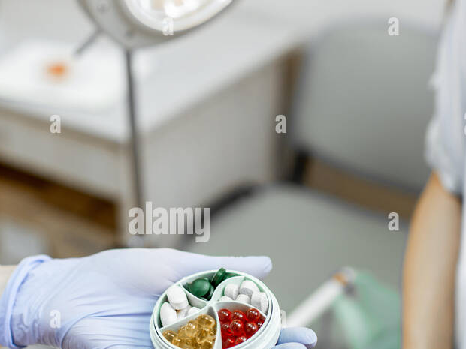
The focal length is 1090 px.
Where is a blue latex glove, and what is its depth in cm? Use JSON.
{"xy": [124, 311], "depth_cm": 64.7}
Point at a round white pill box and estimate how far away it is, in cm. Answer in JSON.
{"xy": [213, 310], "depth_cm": 60.3}
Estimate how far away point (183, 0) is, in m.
0.689
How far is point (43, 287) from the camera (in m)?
0.673
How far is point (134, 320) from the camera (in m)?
0.645
